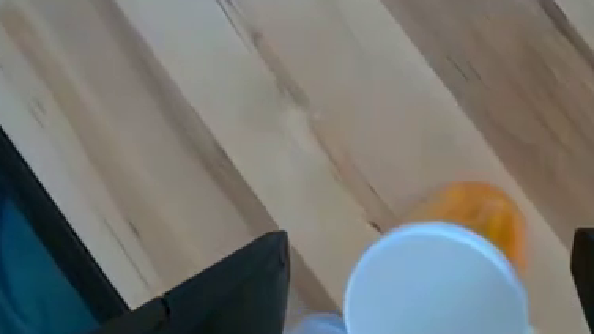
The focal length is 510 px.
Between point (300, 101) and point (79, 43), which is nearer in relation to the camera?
point (300, 101)

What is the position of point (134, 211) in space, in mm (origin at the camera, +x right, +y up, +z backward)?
(-72, -20, -248)

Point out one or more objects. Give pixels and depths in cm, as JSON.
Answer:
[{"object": "orange bottle", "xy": [451, 292], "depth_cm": 11.6}]

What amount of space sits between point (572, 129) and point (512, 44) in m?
0.034

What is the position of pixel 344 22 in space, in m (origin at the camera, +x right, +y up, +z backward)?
(0.017, 0.052, -0.184)

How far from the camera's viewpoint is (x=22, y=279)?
639mm

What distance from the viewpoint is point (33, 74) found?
25.7 centimetres

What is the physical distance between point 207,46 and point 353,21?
63mm

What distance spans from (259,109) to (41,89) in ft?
0.371

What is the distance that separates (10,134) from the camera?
0.895 feet

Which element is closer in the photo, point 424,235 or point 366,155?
point 424,235

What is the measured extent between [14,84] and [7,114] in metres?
0.016

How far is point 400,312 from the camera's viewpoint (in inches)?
4.79

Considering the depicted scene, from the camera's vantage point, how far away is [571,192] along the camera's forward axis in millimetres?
160

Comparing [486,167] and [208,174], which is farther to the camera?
[208,174]

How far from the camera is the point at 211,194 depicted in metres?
0.227

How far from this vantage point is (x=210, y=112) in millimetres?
218

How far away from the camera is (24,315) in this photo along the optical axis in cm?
64.7
